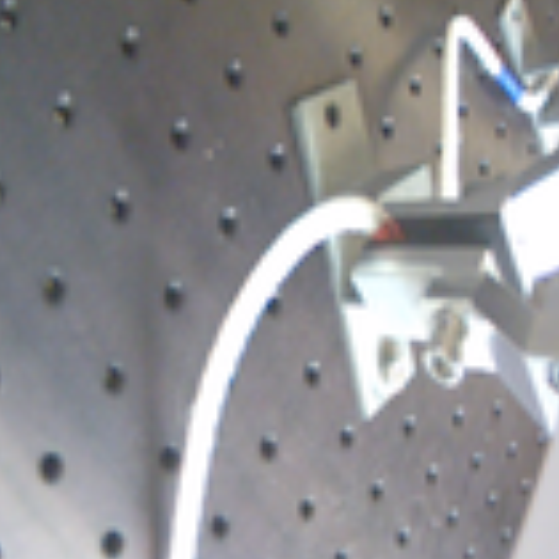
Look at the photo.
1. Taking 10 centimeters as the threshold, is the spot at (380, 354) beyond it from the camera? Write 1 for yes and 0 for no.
1
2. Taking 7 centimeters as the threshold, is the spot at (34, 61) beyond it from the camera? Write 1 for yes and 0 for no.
1
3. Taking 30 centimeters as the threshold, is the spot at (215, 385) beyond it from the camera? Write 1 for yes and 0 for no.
0
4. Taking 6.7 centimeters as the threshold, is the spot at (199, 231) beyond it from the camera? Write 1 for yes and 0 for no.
1
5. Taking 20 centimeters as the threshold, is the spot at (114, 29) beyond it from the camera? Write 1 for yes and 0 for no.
0
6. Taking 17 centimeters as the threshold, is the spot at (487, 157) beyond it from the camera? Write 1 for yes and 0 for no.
1
